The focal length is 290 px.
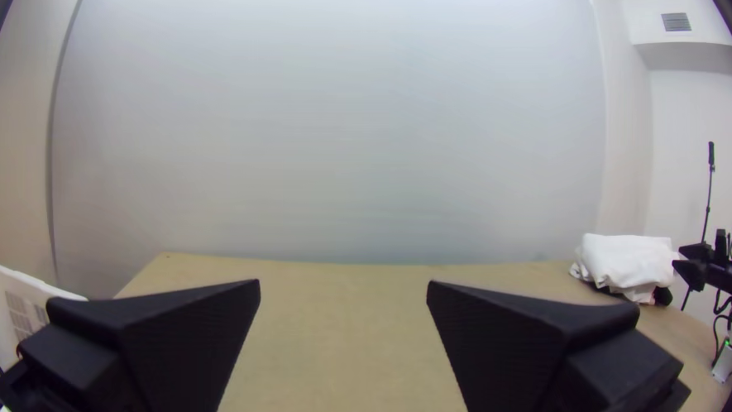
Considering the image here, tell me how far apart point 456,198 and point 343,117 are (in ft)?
1.098

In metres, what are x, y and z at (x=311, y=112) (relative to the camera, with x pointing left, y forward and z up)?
(0.107, 0.543, 0.187)

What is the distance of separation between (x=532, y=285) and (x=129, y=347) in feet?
2.036

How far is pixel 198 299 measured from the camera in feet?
0.199

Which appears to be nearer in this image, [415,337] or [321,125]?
[415,337]

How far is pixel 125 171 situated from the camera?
441mm

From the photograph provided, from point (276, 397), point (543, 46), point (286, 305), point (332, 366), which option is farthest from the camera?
point (543, 46)

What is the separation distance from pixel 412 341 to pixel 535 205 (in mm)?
685

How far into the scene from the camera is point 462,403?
0.679 feet

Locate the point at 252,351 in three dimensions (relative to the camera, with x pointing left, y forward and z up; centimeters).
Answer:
(11.2, 24.4, -14.6)

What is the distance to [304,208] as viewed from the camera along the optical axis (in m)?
0.575

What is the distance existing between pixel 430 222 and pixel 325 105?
14.08 inches

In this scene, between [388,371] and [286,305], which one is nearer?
[388,371]

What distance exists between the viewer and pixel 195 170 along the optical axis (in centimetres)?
49.2

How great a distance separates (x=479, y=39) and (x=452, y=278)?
23.47 inches

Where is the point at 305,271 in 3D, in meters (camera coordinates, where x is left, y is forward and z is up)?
(0.097, 0.449, -0.107)

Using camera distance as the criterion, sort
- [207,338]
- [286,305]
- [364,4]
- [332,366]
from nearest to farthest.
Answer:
[207,338] → [332,366] → [286,305] → [364,4]

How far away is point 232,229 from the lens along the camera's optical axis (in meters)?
0.535

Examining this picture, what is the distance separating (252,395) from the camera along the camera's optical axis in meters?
0.188

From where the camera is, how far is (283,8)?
1.573 feet

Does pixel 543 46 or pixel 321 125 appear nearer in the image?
pixel 321 125

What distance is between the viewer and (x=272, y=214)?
0.556m

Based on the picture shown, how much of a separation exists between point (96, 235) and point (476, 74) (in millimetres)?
1002
